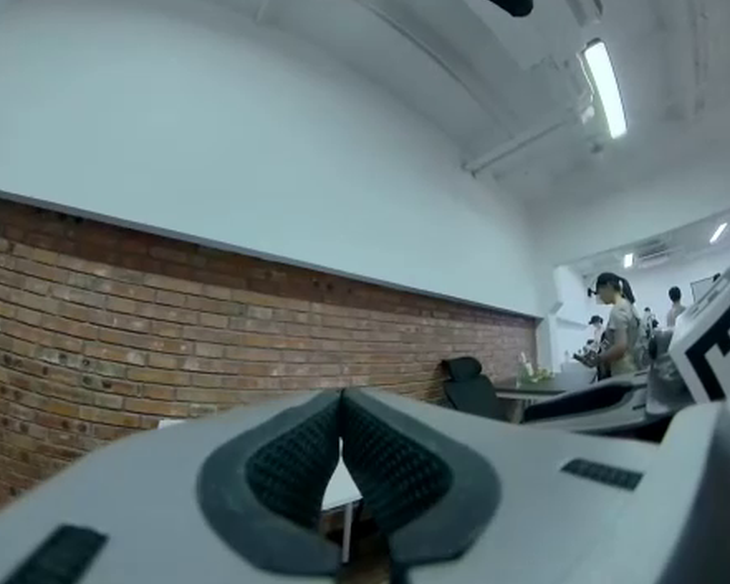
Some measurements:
The photo places the spot at pixel (416,311) at a depth of 5.2 ft.
The spot at pixel (456,126) and the spot at pixel (434,67) are 2.3 ft apart.
Weighing the spot at pixel (447,159) against the spot at pixel (396,273) for camera distance, the nearer is the spot at pixel (396,273).
Measured from the camera, the spot at pixel (427,277) is 4.9 ft away.
The spot at pixel (456,126) appears at a camera distance of 6.8 ft.
The spot at pixel (434,67) is at a depth of 4.8 ft.
